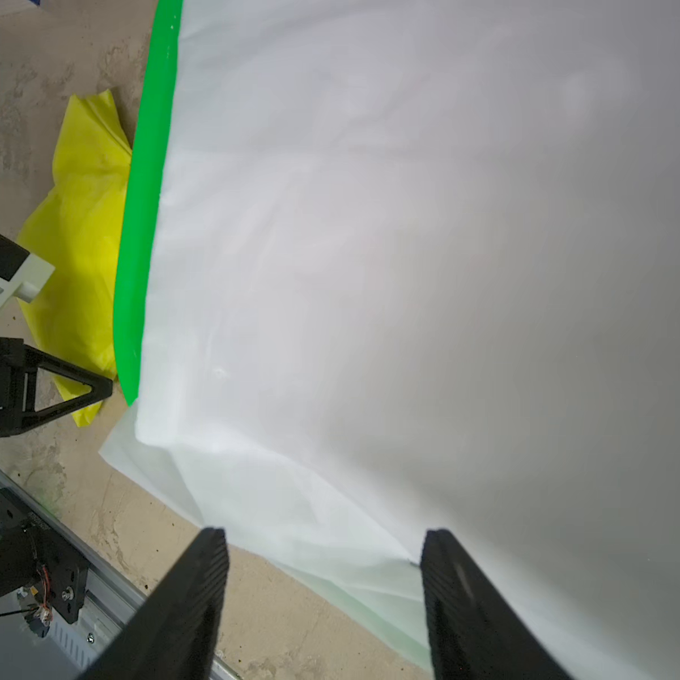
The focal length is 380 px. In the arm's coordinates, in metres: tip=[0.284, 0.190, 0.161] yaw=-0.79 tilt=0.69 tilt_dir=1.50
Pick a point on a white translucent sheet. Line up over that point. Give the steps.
White translucent sheet: at (434, 264)
Spot straight below the gripper: (372, 512)
Offset right in the picture ≈ 0.021 m
Offset up in the picture ≈ 0.071 m
Picture right, in the arm's axes = (cos(yaw), sin(yaw)) = (cos(-0.79), sin(-0.79)) = (0.704, -0.710)
Picture up, in the arm's axes = (-sin(yaw), cos(yaw)) = (0.710, 0.704)
Move = offset right × picture right + offset up × picture up = 0.021 × (0.704, -0.710) + 0.071 × (0.710, 0.704) = (0.065, 0.035) m
Target = tip + move = (0.284, 0.190) + (0.065, 0.035) = (0.349, 0.225) m
Length of the move = √(0.065² + 0.035²) = 0.074 m
Lined up already (within 0.02 m)? 0.074 ≥ 0.02, so no
